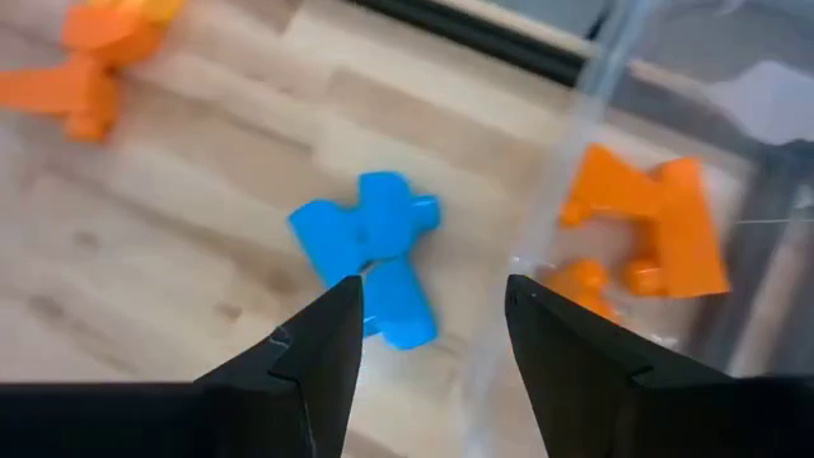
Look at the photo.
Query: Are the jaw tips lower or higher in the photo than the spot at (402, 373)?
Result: higher
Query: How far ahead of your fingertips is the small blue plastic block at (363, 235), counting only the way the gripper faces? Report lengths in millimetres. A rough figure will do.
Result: ~186 millimetres
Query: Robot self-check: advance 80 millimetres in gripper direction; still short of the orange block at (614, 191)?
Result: yes
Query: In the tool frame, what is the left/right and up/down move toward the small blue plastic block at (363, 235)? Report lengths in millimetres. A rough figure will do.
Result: left: 42 millimetres and down: 58 millimetres
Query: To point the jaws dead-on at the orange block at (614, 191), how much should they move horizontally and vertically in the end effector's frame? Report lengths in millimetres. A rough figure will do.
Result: right: 135 millimetres and down: 23 millimetres
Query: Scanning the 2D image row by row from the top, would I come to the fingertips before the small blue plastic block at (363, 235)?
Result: no
